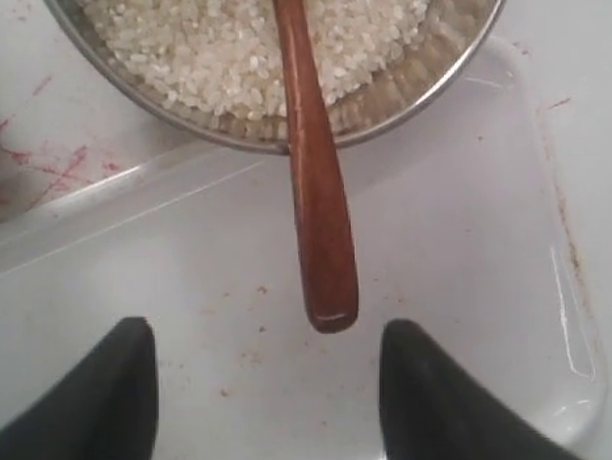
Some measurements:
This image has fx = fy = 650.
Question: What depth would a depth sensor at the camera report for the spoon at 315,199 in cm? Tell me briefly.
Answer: 17.7 cm, roughly.

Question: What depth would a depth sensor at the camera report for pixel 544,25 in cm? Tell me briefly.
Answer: 27.9 cm, roughly.

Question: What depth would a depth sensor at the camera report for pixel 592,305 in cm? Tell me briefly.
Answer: 31.1 cm, roughly.

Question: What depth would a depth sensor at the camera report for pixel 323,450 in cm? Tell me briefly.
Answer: 27.5 cm, roughly.

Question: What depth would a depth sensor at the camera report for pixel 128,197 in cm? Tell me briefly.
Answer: 23.3 cm, roughly.

